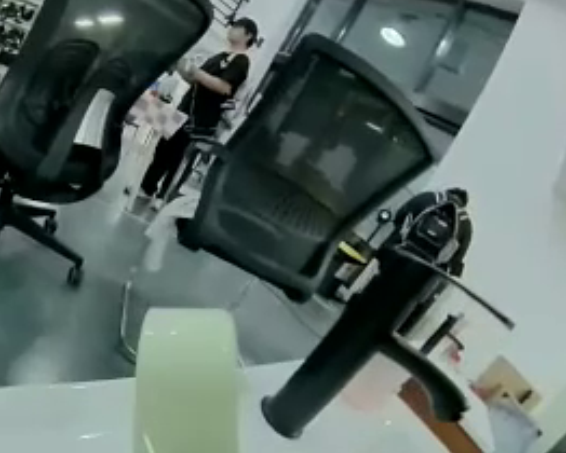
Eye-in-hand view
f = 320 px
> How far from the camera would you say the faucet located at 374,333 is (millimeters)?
Approximately 248 millimeters.
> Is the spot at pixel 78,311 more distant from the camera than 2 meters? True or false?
false
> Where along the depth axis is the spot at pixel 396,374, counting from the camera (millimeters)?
401 millimeters.
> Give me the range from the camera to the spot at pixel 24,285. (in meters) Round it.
That's 0.79 meters.
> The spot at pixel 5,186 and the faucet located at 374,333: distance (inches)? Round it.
Close to 43 inches.
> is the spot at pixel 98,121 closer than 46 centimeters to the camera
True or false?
false
